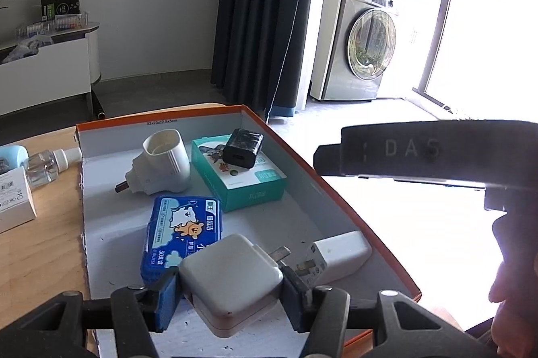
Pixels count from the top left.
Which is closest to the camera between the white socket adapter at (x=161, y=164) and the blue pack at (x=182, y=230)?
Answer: I'd say the blue pack.
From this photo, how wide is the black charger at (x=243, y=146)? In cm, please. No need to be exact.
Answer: Close to 3 cm.
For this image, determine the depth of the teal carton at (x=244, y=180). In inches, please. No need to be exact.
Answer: Its depth is about 11 in.
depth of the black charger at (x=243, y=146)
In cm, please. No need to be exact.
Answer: Roughly 29 cm.
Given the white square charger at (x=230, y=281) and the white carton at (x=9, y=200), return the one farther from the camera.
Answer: The white carton, it's more distant.
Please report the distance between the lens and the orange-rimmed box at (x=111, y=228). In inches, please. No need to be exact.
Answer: Somewhere near 10 in.
